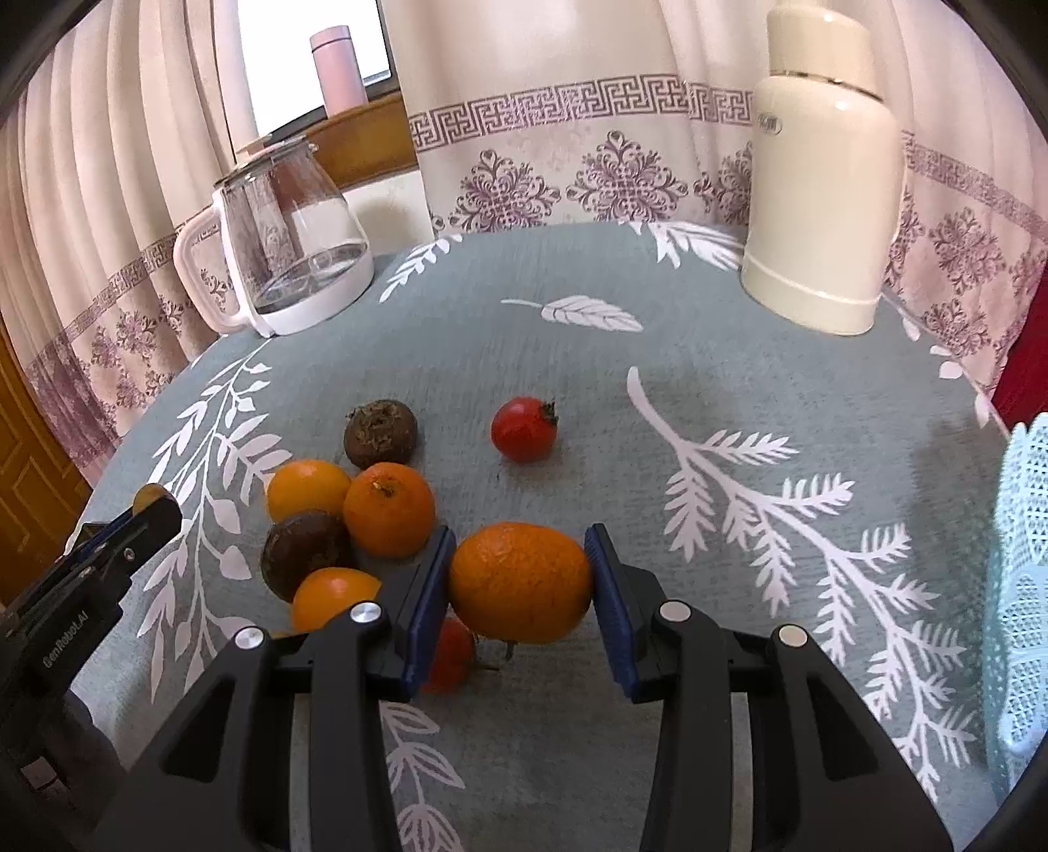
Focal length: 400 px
**To put the red tomato located at 525,424 on the opposite side of the dark brown fruit located at 307,542 in the camera's view, should it be moved left or right?**
Left.

**Suppose someone at the camera is told the red tomato located at 525,424 is rightward of the dark brown fruit located at 307,542. Were they told the truth?**
Yes.

